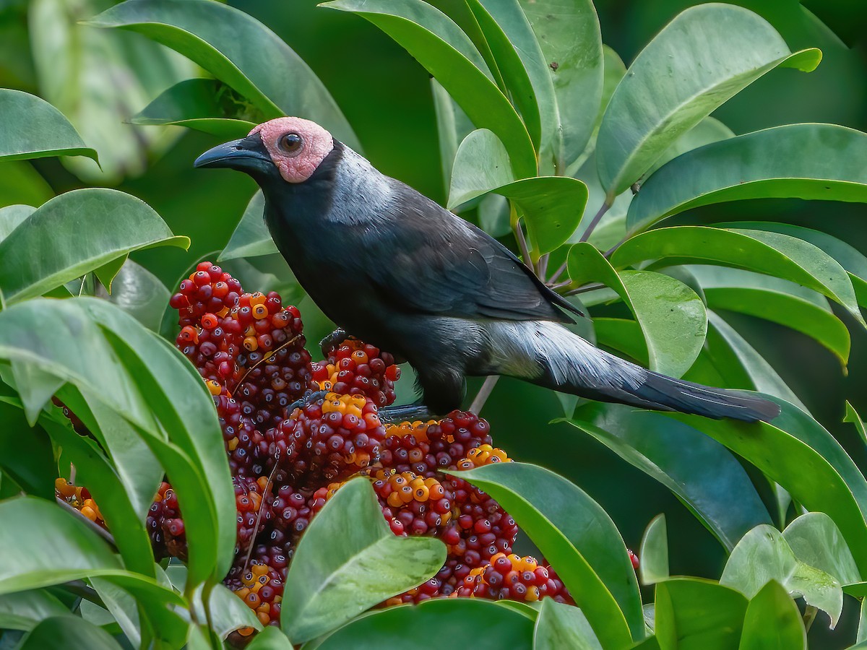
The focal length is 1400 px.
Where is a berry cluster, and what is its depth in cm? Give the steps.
Position in the image: (330, 452)
Edges: (178, 345), (569, 601)
Size in pixels = √((569 − 178)² + (601 − 345)²) = 467 px
Real size ≈ 20.3 cm
Distance = focal length × real size / size in pixels = 1400 × 20.3 / 467 = 60.9 cm
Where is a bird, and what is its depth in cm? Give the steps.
Position in the image: (433, 282)
Edges: (207, 152), (766, 420)
Size in pixels = √((766 − 207)² + (420 − 152)²) = 620 px
Real size ≈ 33.9 cm
Distance = focal length × real size / size in pixels = 1400 × 33.9 / 620 = 76.5 cm
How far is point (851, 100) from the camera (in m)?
0.95
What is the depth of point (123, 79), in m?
0.83
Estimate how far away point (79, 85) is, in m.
0.81
